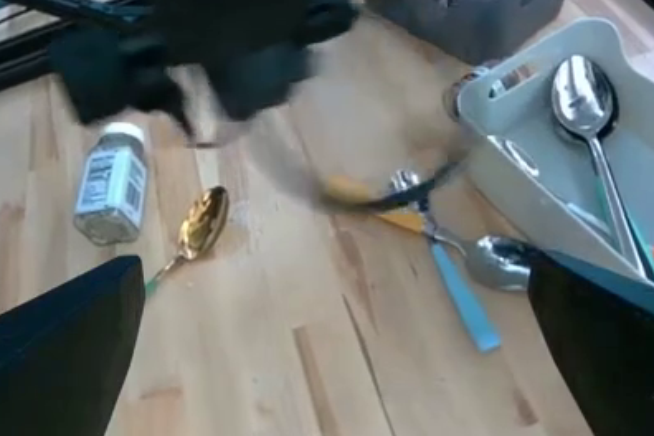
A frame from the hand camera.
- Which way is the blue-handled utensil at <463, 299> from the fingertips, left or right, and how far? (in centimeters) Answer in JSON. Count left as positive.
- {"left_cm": -10.1}
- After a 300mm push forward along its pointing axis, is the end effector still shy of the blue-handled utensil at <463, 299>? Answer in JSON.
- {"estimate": false}
